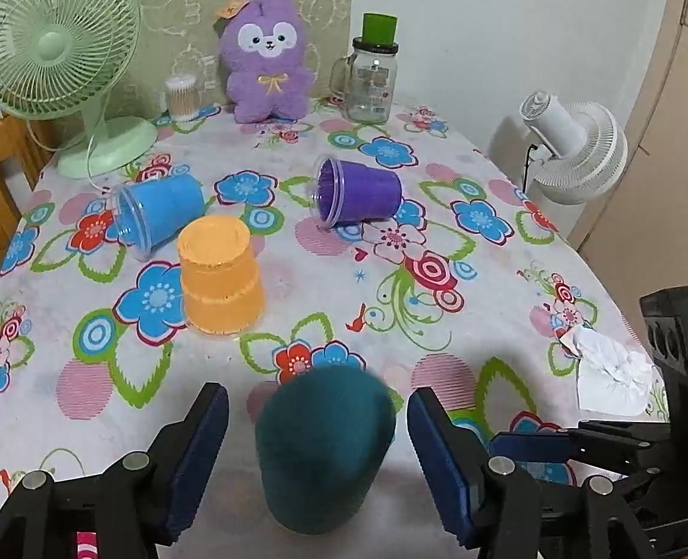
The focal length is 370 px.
> Depth of the blue cup near (x=157, y=214) from the viewer? Round it.
30 cm.
> How much distance separates the camera from the swab pot near (x=182, y=97)? Round it.
51 cm.
> Of the two, the white fan near (x=577, y=148) and the purple cup near (x=359, y=190), which is closest to the camera?
The purple cup.
> Say which is more distant from the camera: the teal cup near (x=324, y=446) or the spot at (x=225, y=327).
The spot at (x=225, y=327).
